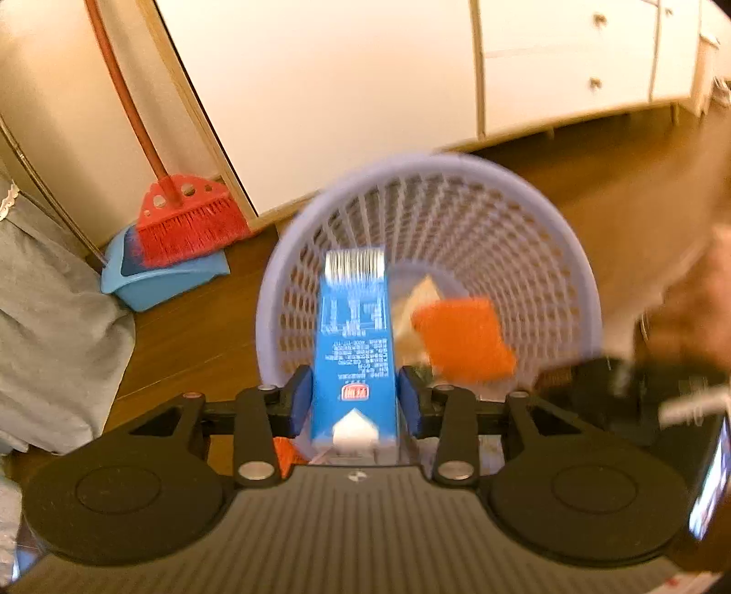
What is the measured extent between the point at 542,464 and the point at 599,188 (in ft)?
2.023

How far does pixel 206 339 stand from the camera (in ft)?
1.612

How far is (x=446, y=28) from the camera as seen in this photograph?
0.308 m

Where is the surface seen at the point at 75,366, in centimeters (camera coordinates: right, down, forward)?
(-46.1, 12.9, 40.3)

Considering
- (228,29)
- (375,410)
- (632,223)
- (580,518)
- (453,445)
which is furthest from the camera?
(632,223)

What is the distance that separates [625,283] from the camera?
346 mm

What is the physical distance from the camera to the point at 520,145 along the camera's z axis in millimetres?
583

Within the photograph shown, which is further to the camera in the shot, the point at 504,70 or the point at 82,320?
the point at 82,320

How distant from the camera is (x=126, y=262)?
53.8 centimetres

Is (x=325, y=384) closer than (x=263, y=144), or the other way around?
(x=325, y=384)

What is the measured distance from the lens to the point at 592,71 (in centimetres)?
38.6

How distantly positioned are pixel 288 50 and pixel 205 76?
0.308 feet

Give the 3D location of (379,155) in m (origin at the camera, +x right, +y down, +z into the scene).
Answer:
(0.039, -0.182, 0.430)

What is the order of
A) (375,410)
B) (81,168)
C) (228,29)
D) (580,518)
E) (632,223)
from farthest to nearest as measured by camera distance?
1. (81,168)
2. (632,223)
3. (228,29)
4. (375,410)
5. (580,518)

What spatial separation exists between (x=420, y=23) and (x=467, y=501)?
0.437 metres

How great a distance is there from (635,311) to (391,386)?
0.400 meters

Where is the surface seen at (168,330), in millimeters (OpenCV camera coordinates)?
(-323, 74, 524)

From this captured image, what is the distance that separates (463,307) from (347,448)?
174mm

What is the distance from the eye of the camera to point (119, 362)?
48.9 cm

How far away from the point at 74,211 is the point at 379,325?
0.764m

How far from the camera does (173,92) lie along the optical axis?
0.461 meters

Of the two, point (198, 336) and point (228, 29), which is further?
point (198, 336)

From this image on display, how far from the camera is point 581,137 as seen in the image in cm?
55.7
